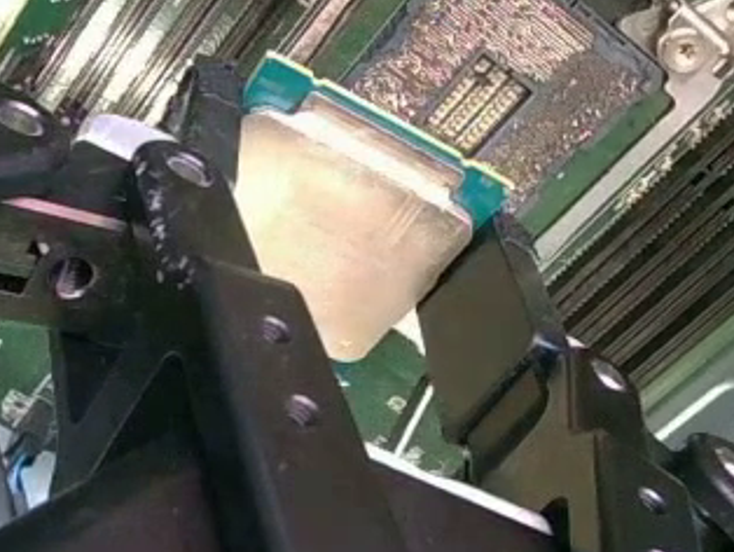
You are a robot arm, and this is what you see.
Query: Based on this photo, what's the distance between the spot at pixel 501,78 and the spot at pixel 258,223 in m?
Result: 0.072
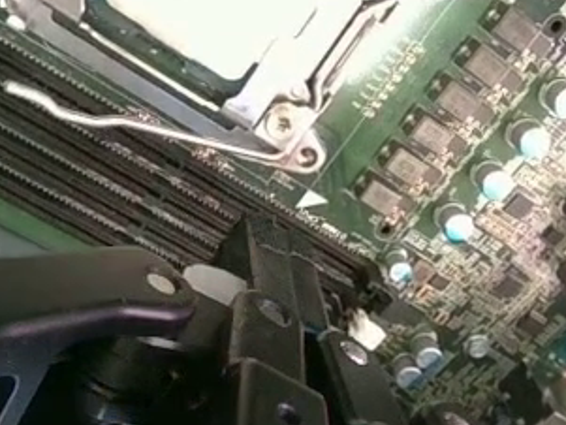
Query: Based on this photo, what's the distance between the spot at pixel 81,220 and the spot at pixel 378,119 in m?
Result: 0.084
